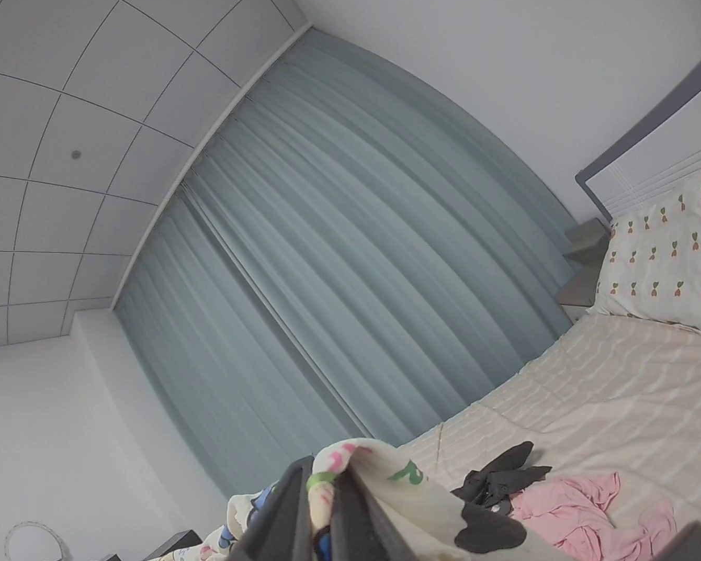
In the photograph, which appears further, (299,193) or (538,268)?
(299,193)

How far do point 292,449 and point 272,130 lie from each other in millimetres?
2270

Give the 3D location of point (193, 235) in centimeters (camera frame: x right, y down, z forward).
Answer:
(-123.6, -39.3, 194.4)

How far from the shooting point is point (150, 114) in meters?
1.419

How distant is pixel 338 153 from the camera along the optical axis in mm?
1625

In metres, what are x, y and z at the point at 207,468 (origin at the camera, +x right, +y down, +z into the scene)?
(-1.280, 1.701, 1.881)

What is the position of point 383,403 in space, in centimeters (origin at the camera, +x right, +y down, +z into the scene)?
(20.7, 71.7, 149.9)

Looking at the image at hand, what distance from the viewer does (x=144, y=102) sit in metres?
1.320

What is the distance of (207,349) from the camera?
74.00 inches

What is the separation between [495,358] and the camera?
1.346 meters

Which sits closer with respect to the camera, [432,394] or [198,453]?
[432,394]

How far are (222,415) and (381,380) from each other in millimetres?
1339

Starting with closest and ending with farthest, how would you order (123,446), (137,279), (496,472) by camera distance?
1. (496,472)
2. (123,446)
3. (137,279)

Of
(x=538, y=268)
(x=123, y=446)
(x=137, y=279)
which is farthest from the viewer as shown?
(x=137, y=279)

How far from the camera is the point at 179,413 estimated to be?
1979 millimetres

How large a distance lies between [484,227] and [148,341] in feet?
9.400

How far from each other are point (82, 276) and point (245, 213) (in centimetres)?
173.7

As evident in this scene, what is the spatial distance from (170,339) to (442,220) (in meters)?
2.300

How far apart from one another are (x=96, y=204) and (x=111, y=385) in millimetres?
1604

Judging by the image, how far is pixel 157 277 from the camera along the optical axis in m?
2.083

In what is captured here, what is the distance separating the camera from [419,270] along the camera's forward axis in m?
1.482

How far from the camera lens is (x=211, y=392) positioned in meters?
1.867

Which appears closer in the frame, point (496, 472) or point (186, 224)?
point (496, 472)
